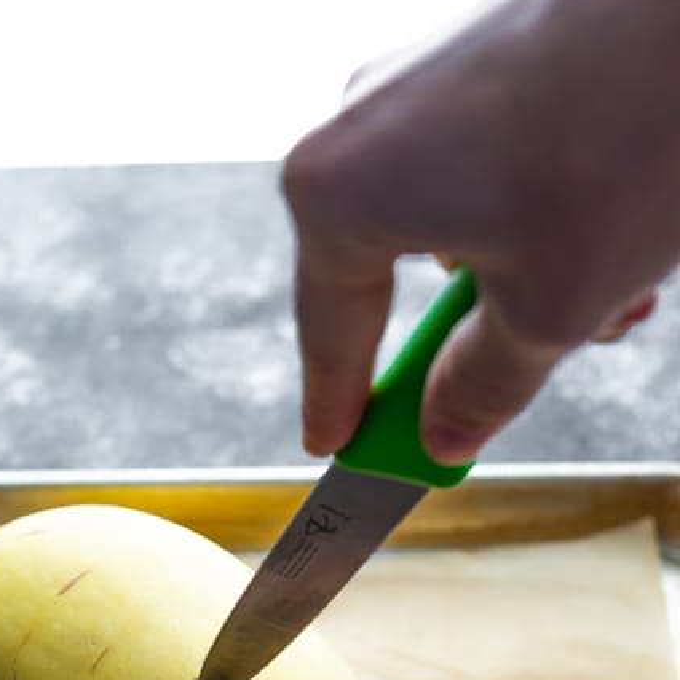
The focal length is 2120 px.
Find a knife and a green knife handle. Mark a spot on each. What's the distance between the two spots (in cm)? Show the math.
Knife: pixel (345, 506), depth ≈ 61.9 cm
Green knife handle: pixel (404, 399), depth ≈ 56.3 cm
Offset across the image ≈ 2.9 cm
Depth offset = 61.9 - 56.3 = 5.6 cm
Total distance = sqrt(offset across the image^2 + depth offset^2) = sqrt(2.9^2 + 5.6^2) = 6.3 cm
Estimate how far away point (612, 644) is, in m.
0.863
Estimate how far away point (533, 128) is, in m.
0.478
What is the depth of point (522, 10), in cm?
47.9
